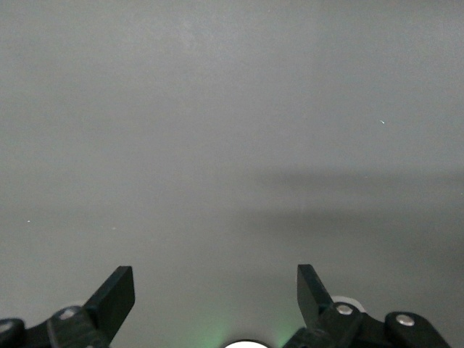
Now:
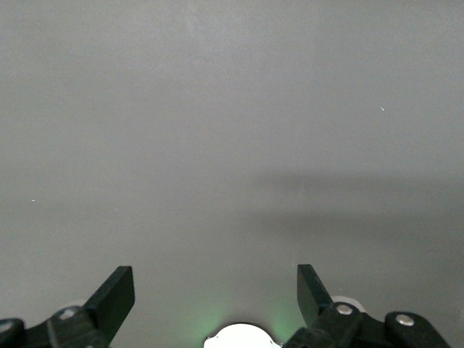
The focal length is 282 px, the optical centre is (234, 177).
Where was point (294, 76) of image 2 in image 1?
[293, 91]
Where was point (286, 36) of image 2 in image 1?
[283, 51]
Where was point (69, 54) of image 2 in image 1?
[64, 73]
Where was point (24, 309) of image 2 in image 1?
hidden
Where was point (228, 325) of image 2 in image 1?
[232, 343]
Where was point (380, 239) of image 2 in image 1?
[383, 252]
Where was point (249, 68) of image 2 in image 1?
[246, 84]
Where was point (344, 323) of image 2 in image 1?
on the gripper
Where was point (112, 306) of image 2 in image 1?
on the gripper
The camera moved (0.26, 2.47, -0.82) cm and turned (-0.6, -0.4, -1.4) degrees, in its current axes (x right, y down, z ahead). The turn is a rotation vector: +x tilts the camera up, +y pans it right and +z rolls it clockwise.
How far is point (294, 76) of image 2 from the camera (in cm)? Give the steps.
Same point in image 1: (293, 91)
Lens distortion: small
Corrected for the turn = (293, 91) rotated by (0.6, 0.4, 1.4) degrees = (297, 89)
Disparity in y = 89 - 76 = 13 px
Pixels from centre = 89 - 177 = -88 px
Depth = (focal length * move down - pixels from centre * move ahead) / disparity = (282 * 2.47 - (-88) * (-0.82)) / 13 = (696.54 - 72.16) / 13 = 624.38 / 13 = 48.0 cm
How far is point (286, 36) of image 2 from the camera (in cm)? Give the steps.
Same point in image 1: (283, 51)
Lens distortion: small
Corrected for the turn = (283, 51) rotated by (0.6, 0.4, 1.4) degrees = (288, 49)
Disparity in y = 49 - 36 = 13 px
Pixels from centre = 49 - 177 = -128 px
Depth = (focal length * move down - pixels from centre * move ahead) / disparity = (282 * 2.47 - (-128) * (-0.82)) / 13 = (696.54 - 104.96) / 13 = 591.58 / 13 = 45.5 cm
